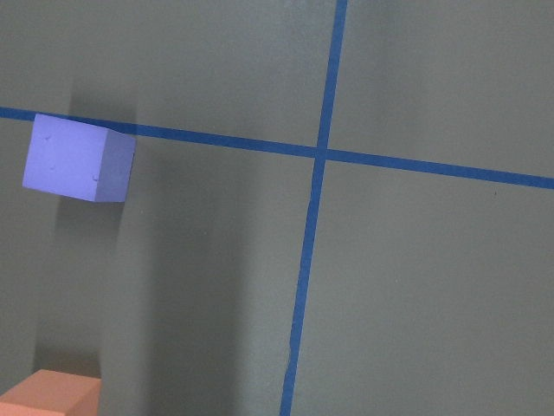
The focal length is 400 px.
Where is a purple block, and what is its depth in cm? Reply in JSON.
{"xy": [81, 160], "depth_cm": 32.0}
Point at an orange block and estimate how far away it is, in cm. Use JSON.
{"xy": [50, 393], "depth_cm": 34.5}
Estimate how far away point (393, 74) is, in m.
0.37
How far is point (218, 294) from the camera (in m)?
0.38
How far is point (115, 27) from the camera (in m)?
0.38
